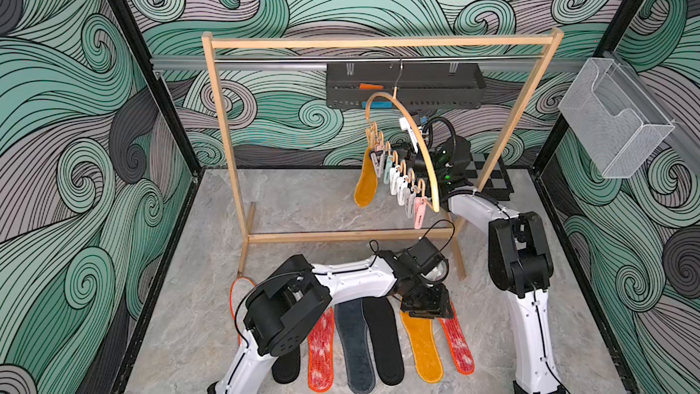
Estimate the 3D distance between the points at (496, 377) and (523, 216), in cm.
40.9
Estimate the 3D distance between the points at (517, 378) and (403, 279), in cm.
28.9
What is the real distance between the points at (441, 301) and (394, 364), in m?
0.19
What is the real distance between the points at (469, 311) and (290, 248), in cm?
51.0
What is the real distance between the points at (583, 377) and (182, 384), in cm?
89.9
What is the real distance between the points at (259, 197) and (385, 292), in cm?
63.5
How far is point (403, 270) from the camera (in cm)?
68.7
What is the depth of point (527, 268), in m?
0.63
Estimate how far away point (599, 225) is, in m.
0.98
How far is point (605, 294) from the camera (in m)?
0.96
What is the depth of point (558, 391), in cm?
65.2
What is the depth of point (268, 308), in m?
0.53
